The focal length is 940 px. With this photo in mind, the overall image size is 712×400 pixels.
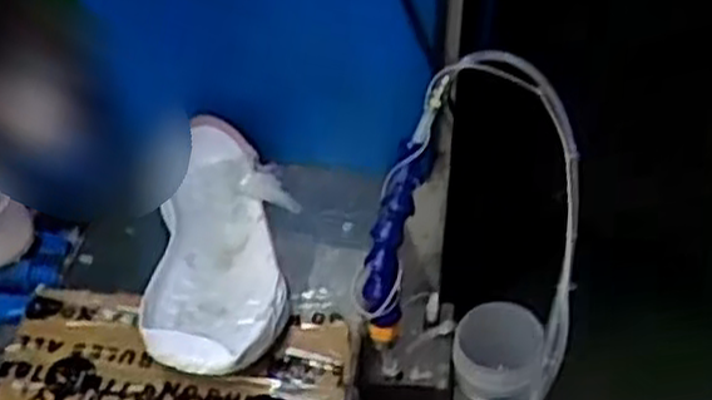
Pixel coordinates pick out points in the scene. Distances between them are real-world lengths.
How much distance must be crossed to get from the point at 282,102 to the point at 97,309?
27.9cm

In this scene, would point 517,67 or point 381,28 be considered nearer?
point 517,67

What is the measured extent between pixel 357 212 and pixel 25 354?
0.277m

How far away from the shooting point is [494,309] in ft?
2.504

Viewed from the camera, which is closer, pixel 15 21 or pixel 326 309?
pixel 326 309

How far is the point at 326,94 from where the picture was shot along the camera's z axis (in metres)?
0.868

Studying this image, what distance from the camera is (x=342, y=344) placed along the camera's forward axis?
0.679 metres

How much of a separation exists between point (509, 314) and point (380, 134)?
0.273 m

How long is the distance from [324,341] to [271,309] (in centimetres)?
5.2

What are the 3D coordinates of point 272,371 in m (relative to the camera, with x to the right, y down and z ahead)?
(-0.058, 0.119, 0.656)

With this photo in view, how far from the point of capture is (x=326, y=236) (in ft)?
2.479

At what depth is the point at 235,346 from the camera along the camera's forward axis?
62.6cm

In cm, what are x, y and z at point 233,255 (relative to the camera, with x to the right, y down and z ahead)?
(-9.4, 4.2, 72.9)

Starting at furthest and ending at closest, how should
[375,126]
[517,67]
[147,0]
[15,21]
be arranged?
[375,126] > [15,21] > [147,0] > [517,67]

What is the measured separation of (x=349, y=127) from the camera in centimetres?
94.6

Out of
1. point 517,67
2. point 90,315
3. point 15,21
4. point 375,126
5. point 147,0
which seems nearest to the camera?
point 517,67

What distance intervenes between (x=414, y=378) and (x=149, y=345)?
211 mm

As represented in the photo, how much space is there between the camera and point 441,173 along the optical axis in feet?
2.708

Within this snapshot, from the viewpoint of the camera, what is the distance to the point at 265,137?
95.8 cm

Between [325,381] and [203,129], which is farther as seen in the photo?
[203,129]

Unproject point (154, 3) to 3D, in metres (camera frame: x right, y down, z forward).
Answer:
(-0.160, -0.157, 0.766)

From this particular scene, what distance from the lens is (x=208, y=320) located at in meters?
0.671

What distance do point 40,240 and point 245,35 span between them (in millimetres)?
247
